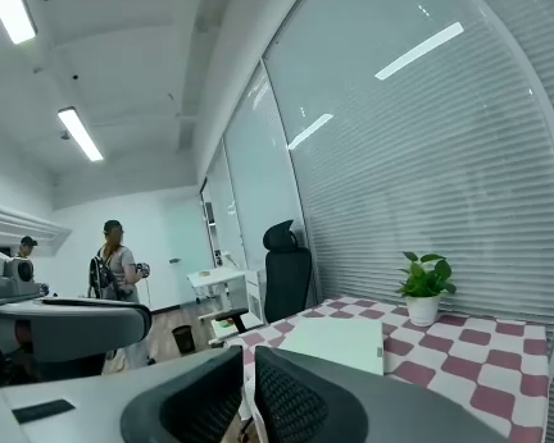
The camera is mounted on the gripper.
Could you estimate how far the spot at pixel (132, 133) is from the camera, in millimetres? I'd estimate 2825 millimetres.
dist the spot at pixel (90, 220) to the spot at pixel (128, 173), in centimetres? Close to 124.3 centimetres.
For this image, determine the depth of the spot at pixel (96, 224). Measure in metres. It's 2.833 metres away.
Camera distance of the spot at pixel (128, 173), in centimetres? About 327.9 centimetres from the camera.
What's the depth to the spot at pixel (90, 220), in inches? Roughly 109.7 inches from the viewpoint.
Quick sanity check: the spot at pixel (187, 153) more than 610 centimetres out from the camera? Nope.
